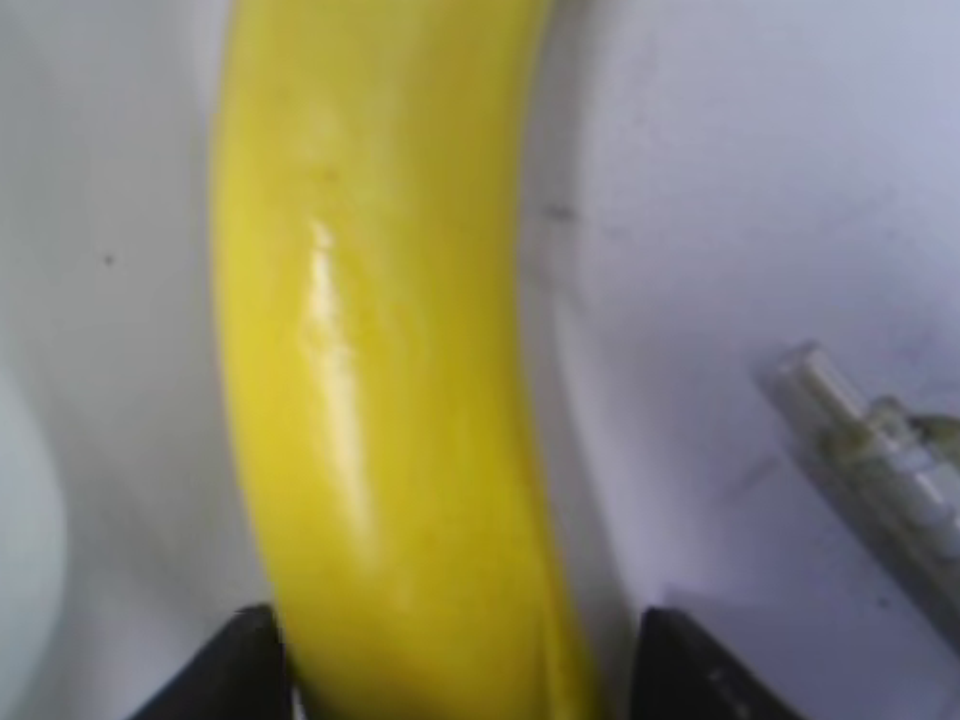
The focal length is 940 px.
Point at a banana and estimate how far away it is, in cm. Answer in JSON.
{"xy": [400, 419], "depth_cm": 9.9}
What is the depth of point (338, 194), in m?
0.098
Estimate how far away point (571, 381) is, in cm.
12.6
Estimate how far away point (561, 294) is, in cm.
12.5
